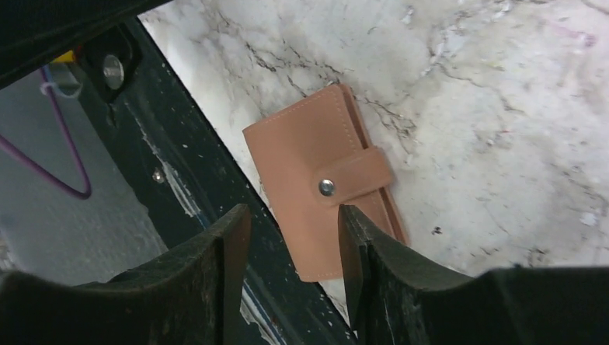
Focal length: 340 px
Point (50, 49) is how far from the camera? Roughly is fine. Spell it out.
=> Four inches.
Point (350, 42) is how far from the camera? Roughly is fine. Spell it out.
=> Seven inches.
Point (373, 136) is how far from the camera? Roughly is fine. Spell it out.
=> Eight inches.
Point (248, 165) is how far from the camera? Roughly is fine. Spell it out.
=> Ten inches.
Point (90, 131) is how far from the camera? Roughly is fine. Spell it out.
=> Fourteen inches.
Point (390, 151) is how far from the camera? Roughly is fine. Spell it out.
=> Seven inches.
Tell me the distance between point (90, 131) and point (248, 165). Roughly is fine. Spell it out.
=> Eight inches.
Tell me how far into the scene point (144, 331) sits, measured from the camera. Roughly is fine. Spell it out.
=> Two inches.
